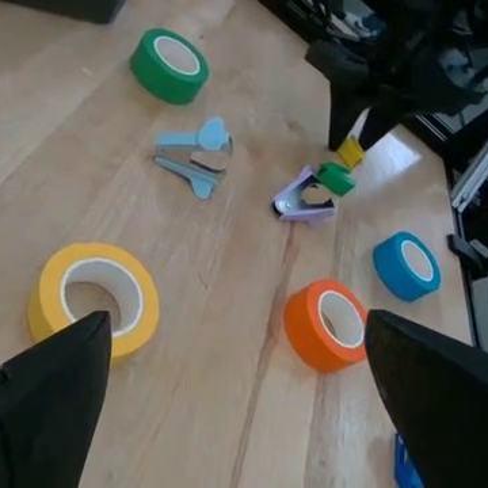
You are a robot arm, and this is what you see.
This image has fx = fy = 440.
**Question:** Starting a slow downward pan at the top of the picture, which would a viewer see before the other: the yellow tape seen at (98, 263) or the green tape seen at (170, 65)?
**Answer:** The green tape

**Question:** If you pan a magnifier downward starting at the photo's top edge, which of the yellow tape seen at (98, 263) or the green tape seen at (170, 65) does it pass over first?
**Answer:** The green tape

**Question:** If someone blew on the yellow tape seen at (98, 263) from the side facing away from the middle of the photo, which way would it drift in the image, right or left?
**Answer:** Right

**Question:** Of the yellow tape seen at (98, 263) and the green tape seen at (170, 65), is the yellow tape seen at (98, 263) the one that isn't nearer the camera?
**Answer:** No

